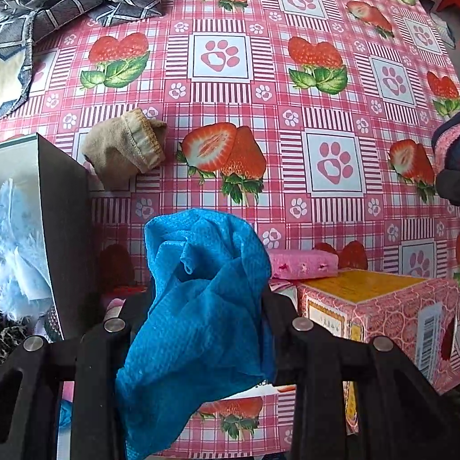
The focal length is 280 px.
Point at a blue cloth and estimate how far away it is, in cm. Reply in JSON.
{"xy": [200, 310], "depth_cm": 6.7}
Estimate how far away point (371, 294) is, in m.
0.136
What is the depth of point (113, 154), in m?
0.218
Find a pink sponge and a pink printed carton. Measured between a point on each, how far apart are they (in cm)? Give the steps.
Pink sponge: pixel (304, 262), depth ≈ 21.1 cm
Pink printed carton: pixel (371, 310), depth ≈ 11.1 cm
Gap in the image plane ≈ 0.5 cm
Depth gap = 21.1 − 11.1 = 10.0 cm
Total distance = √(gap in the image plane² + depth gap²) = √(0.5² + 10.0²) = 10.0 cm
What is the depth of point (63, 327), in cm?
14.9
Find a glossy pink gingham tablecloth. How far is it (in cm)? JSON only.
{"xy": [304, 85], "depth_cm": 28.1}
